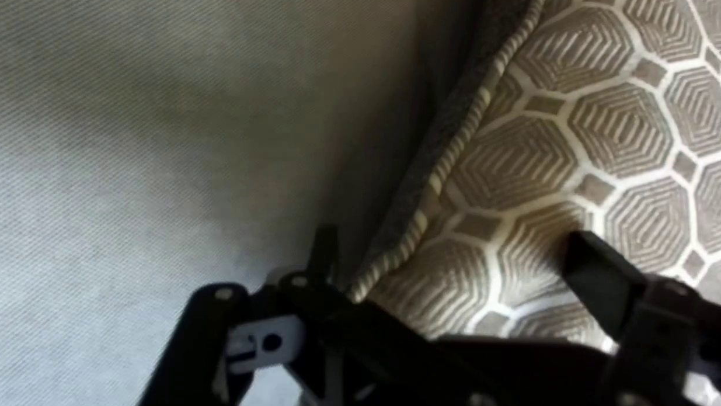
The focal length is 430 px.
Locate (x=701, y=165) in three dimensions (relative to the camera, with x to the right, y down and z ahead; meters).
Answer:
(0.145, -0.016, 0.181)

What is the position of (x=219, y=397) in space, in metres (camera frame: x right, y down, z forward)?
(-0.026, 0.036, 0.079)

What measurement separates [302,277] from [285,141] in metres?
0.11

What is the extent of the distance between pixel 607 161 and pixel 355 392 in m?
0.13

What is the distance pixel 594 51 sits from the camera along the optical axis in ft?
0.60

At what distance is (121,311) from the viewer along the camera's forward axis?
6.57 inches

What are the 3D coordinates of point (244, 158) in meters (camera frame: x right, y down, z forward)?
(-0.054, -0.021, 0.199)

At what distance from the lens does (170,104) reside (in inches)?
6.97

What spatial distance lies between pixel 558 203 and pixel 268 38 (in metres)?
0.15

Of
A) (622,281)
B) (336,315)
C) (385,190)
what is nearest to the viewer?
(336,315)

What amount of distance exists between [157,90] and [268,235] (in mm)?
80

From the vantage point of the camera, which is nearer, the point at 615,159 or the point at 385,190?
the point at 615,159

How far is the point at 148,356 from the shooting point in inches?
6.86

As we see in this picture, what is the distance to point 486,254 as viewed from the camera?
0.15 meters

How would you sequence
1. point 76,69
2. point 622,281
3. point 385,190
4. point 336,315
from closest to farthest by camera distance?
point 336,315, point 622,281, point 76,69, point 385,190

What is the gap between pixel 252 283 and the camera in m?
0.20

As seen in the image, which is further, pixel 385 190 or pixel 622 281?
pixel 385 190

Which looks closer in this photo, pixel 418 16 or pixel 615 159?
pixel 615 159

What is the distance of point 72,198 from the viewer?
0.15m

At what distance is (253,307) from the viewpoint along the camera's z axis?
0.366 ft

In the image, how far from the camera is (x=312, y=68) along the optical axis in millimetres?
224

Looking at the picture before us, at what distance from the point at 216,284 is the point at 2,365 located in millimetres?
96

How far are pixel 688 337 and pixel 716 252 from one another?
0.12 meters
